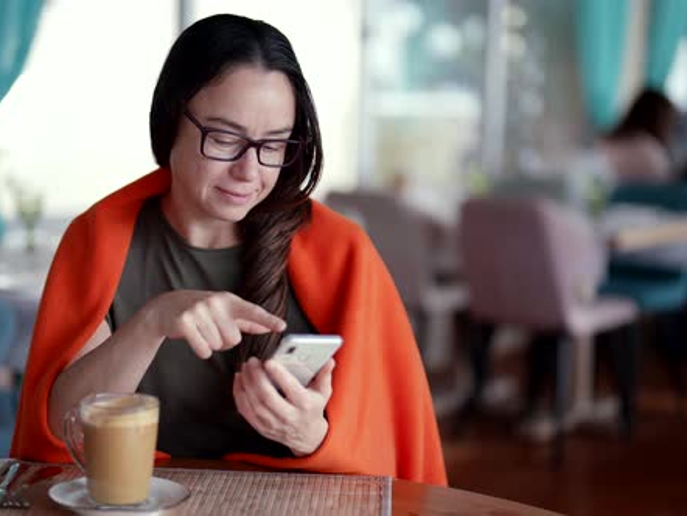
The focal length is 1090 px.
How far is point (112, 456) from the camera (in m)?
1.021
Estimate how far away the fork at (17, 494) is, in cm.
107.6
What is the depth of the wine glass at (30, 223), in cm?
308.2
